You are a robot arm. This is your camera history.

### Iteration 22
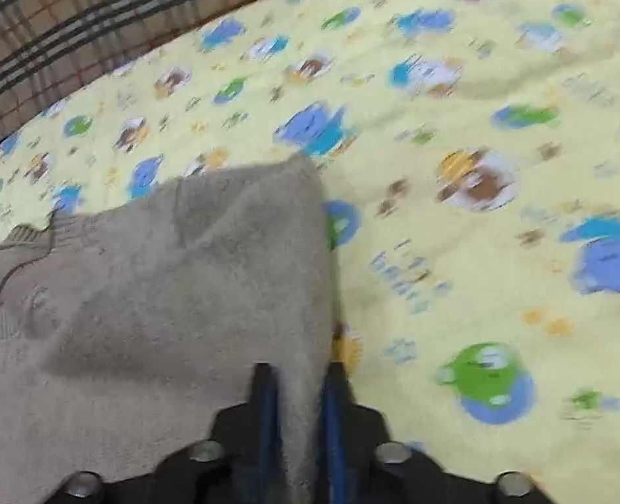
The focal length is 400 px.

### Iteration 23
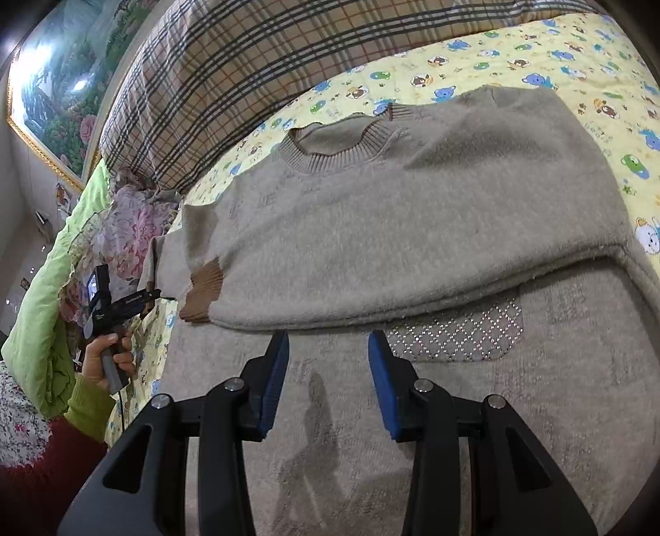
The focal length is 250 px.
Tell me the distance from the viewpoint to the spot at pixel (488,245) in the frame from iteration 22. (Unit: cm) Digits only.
13.1
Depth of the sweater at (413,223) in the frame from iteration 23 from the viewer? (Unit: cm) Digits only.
16.9
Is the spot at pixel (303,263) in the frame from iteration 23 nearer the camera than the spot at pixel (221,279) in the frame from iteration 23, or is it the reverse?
spot at pixel (303,263) in the frame from iteration 23
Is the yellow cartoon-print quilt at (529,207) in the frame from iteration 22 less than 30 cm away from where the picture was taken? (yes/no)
yes
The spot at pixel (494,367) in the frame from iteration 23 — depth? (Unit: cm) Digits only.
9.5
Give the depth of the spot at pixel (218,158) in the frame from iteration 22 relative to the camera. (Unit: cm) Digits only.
20.5
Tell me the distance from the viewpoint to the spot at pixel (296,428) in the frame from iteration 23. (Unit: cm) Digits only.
13.7
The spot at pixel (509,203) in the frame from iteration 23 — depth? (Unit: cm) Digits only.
12.7
